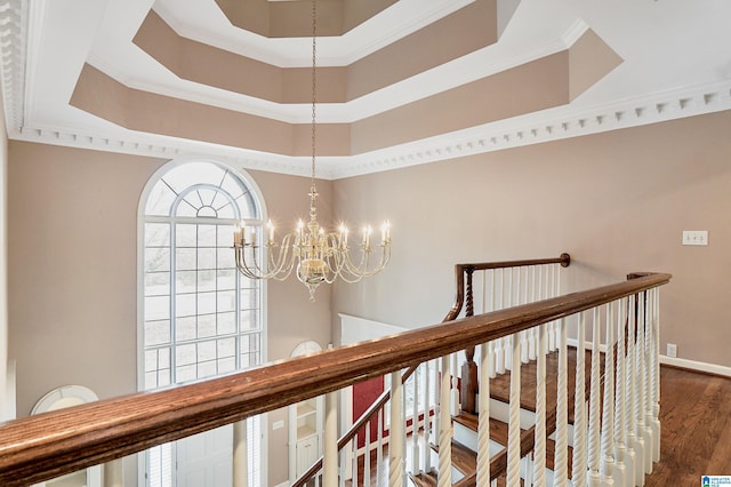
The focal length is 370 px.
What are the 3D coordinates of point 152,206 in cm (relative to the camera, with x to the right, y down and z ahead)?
(-274, -48, 481)

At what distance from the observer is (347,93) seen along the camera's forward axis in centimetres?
455

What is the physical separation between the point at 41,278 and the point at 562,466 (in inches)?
193

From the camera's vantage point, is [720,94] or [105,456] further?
[720,94]

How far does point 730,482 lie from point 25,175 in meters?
5.80

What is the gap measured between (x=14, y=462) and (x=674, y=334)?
4146mm

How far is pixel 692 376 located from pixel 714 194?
146 cm

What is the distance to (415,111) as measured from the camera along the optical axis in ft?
15.2

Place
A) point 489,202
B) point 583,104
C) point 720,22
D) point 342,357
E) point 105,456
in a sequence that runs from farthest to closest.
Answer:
point 489,202 → point 583,104 → point 720,22 → point 342,357 → point 105,456

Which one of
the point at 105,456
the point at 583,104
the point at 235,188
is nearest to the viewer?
the point at 105,456

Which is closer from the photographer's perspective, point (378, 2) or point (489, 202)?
point (378, 2)

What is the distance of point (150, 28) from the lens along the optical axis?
3418 mm

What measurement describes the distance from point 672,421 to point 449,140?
340cm

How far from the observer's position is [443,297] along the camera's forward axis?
15.9 ft

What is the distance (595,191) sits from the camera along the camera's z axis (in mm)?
3561

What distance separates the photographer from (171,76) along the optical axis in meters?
3.86

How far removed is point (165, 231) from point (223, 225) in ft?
2.53

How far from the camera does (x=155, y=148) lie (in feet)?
15.4

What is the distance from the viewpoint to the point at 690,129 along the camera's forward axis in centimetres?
308

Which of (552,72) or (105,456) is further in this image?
(552,72)

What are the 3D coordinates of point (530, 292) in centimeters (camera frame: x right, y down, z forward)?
(156, 46, 352)

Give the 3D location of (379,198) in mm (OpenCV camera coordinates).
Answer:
(217, -686, 5672)

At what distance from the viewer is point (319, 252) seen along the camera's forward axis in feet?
10.0
